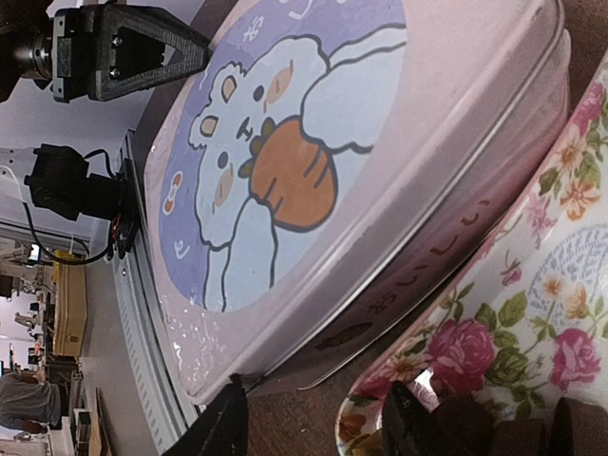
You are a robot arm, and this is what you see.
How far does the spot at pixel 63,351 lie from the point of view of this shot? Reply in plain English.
From the viewpoint of this photo, the spot at pixel 63,351 is 0.562 meters away.
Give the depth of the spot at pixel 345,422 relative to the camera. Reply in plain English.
Looking through the camera, the spot at pixel 345,422 is about 0.108 meters away.
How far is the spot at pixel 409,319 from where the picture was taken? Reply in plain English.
The camera sees the spot at pixel 409,319 at a depth of 0.119 meters.
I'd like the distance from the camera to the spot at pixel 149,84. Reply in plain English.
The spot at pixel 149,84 lies at roughly 0.175 meters from the camera.
